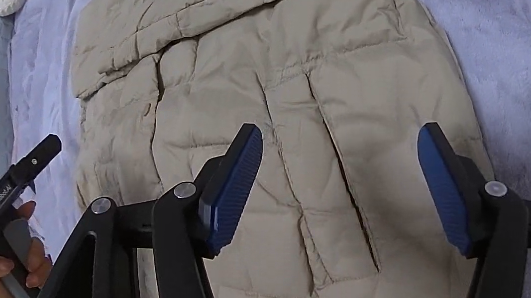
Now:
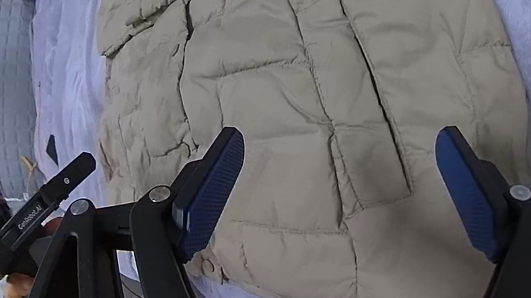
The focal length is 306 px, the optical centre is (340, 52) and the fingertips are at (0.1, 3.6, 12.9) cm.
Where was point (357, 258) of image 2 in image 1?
out of view
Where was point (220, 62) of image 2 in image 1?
[190, 133]
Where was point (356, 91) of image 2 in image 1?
[325, 178]
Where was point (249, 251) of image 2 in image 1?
out of view
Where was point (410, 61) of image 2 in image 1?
[378, 152]
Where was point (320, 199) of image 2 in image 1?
[292, 271]
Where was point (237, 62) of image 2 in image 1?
[206, 137]
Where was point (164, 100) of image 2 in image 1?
[138, 161]
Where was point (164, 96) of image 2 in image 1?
[137, 156]
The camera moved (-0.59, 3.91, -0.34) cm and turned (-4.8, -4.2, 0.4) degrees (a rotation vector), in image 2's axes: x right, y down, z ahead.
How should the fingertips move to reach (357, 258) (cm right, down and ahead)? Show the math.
Same point in image 1: out of view, so can't triangulate
Estimated depth: about 17.0 cm
Right of the camera: about 1.2 cm
Down from the camera: about 13.7 cm
From the fingertips = (right, down, depth) - fingertips = (1.2, 13.7, 17.0) - (0.1, 3.6, 12.9) = (1.1, 10.1, 4.1) cm
Between the fingers? no
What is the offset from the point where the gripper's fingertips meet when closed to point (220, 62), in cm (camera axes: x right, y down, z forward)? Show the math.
Same point in image 1: (190, 133)
Lens distortion: too large to triangulate
Estimated depth: about 23.6 cm
Right of the camera: about -9.8 cm
Down from the camera: about 0.8 cm
From the fingertips = (right, down, depth) - fingertips = (-9.8, 0.8, 23.6) - (0.1, 3.6, 12.9) = (-9.9, -2.8, 10.7) cm
Between the fingers? no
